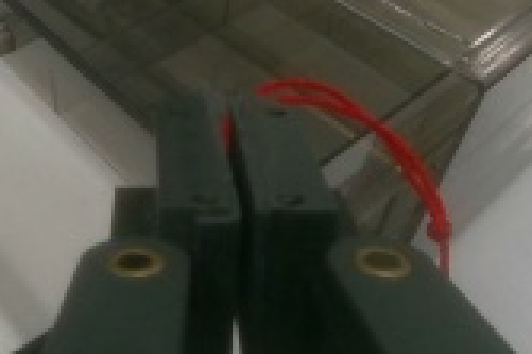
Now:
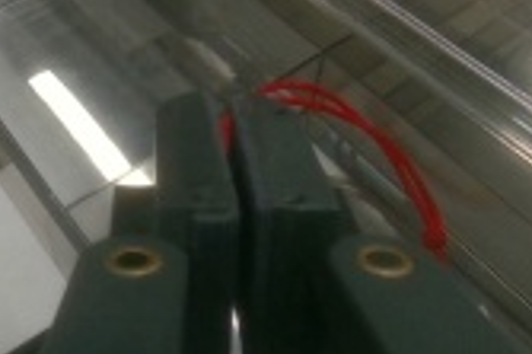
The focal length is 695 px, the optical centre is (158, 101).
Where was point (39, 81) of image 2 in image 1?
hidden
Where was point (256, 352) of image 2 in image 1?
on the gripper
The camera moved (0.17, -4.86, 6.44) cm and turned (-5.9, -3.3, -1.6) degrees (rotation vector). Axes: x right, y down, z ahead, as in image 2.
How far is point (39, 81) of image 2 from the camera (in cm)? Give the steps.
Same point in image 1: hidden, so can't triangulate
Depth ≈ 25.8 cm
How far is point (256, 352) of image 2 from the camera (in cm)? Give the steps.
Same point in image 1: it moves with the camera, so can't triangulate
Depth ≈ 7.8 cm
